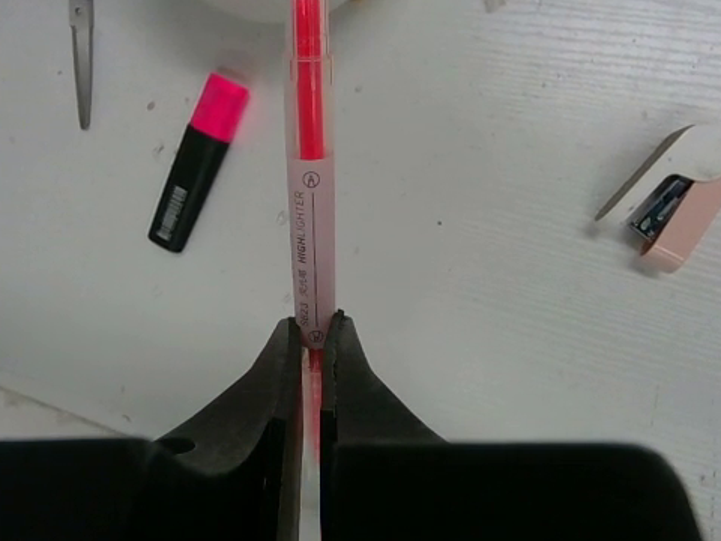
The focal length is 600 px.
Is the spot at pixel [202, 44] further back in the scene than the spot at pixel [628, 62]?

yes

Is the spot at pixel [367, 426] in excess of 18 cm from the lens?

no

Can you tell if the spot at pixel [320, 224] is closer to the camera than the spot at pixel [215, 72]?

yes

